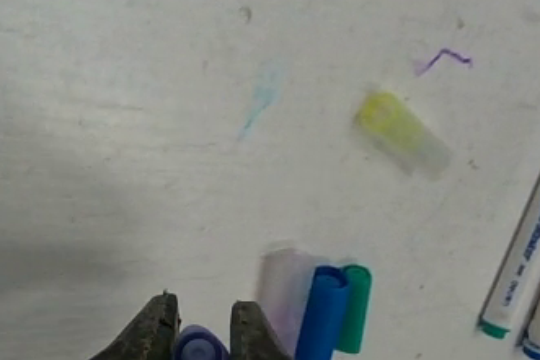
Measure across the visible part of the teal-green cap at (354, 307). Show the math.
Physical span ≈ 3.2 cm
Endpoints: (350, 353), (358, 265)
Span in pixels = √((358 - 350)² + (353 - 265)²) = 88 px
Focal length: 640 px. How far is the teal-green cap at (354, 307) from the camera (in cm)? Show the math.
Distance = focal length · physical span / span in pixels = 640 · 3.2 / 88 = 23.3 cm
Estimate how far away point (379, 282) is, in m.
0.23
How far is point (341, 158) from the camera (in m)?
0.20
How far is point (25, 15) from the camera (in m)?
0.13
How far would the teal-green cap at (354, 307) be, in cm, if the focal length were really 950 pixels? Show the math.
Distance = focal length · physical span / span in pixels = 950 · 3.2 / 88 = 34.5 cm
